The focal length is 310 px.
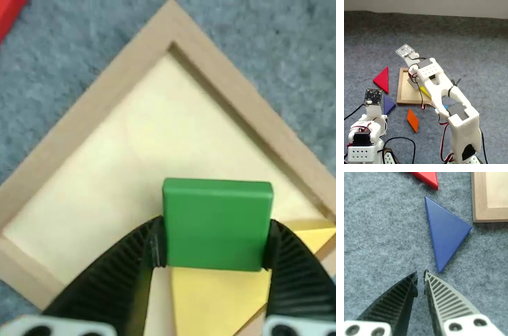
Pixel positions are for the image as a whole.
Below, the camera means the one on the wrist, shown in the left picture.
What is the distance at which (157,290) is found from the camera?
138 mm

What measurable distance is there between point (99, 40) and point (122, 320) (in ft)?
0.31

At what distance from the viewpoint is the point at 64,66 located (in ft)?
0.40

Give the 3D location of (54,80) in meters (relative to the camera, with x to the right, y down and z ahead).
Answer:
(-0.042, -0.033, 0.124)

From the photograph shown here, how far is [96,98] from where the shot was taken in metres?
0.12

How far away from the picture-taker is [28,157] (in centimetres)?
12.1

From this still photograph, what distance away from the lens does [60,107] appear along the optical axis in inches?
4.95

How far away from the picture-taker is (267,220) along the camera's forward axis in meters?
0.10

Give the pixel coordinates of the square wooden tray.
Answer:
(248,129)

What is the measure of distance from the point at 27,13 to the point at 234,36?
0.249 feet

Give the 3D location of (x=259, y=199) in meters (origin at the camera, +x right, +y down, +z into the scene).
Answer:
(0.029, 0.010, 0.099)

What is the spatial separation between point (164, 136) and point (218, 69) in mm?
33

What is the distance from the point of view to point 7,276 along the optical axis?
0.13 m

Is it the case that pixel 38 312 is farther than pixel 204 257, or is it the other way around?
pixel 38 312

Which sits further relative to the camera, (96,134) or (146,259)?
(96,134)

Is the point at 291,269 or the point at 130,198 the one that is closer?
the point at 291,269

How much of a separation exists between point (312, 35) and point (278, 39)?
0.51 inches

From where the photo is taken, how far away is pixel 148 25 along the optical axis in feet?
0.36
